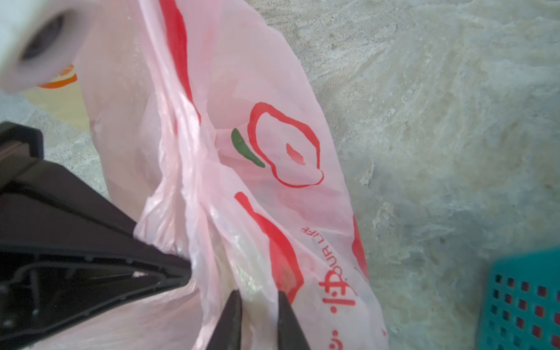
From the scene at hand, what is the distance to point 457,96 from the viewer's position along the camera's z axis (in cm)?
22.9

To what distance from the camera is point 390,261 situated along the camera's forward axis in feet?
0.67

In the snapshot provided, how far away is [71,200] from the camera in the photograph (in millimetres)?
83

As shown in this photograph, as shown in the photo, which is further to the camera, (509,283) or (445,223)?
(445,223)

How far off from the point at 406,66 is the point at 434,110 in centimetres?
5.1

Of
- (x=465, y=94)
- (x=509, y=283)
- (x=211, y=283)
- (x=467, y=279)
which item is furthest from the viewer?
(x=465, y=94)

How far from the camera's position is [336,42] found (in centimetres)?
25.0

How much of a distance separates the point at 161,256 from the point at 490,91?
310mm

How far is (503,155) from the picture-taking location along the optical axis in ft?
0.71

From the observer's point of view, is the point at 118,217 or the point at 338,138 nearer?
the point at 118,217

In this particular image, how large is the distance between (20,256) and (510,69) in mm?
374

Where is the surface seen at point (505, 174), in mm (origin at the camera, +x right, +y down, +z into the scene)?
(202, 0, 212)

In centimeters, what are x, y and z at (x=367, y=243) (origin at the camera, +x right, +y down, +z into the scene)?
(8.2, 6.1, 20.9)

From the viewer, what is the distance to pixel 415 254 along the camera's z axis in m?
0.20

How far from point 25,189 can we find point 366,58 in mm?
282

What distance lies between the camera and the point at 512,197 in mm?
208

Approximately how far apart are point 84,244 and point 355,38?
0.940 feet

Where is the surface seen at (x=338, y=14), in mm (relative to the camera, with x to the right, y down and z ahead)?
(66, -170, 256)

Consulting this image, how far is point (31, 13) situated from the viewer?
0.160 ft

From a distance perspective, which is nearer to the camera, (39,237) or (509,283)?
(39,237)

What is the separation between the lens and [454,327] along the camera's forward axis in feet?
0.63

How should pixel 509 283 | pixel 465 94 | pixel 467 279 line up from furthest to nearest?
pixel 465 94, pixel 467 279, pixel 509 283

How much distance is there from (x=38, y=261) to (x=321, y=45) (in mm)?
280
